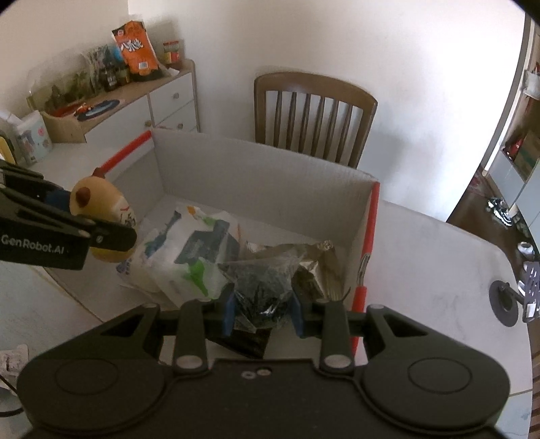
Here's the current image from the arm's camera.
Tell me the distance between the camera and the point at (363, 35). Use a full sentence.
The image puts the point at (363, 35) at a depth of 61.3 centimeters.
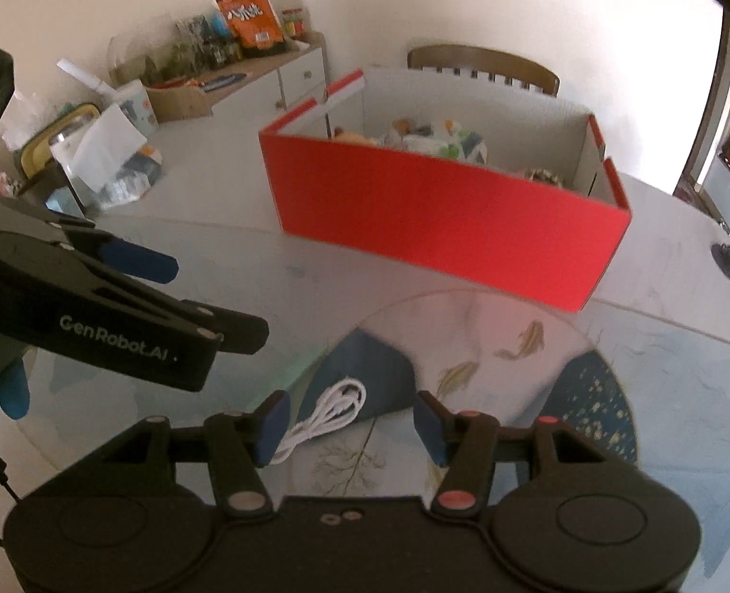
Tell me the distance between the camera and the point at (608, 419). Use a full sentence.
The image puts the point at (608, 419) at a depth of 20.0 centimeters.
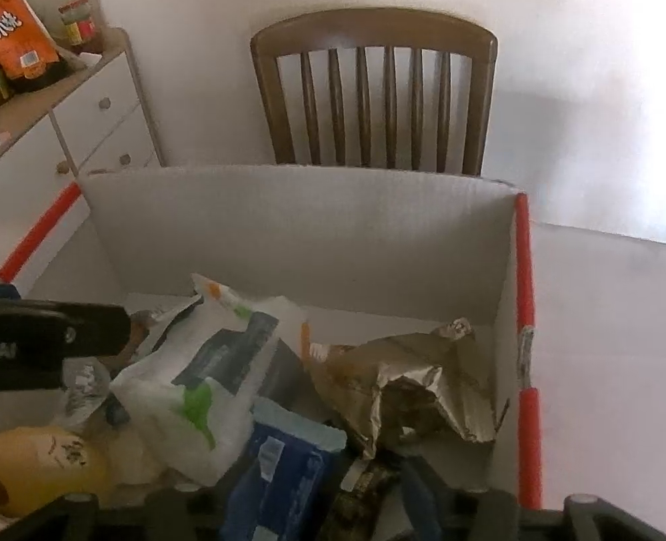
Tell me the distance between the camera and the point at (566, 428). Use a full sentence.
The image puts the point at (566, 428) at a depth of 25.4 centimeters.
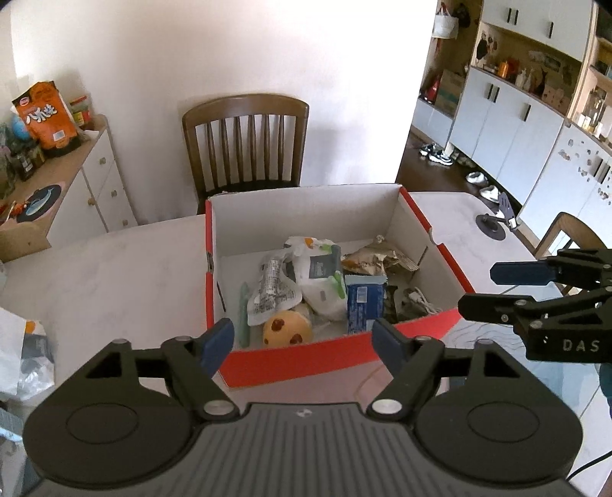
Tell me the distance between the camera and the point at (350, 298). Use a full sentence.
The image puts the point at (350, 298) at a depth of 33.7 centimeters.
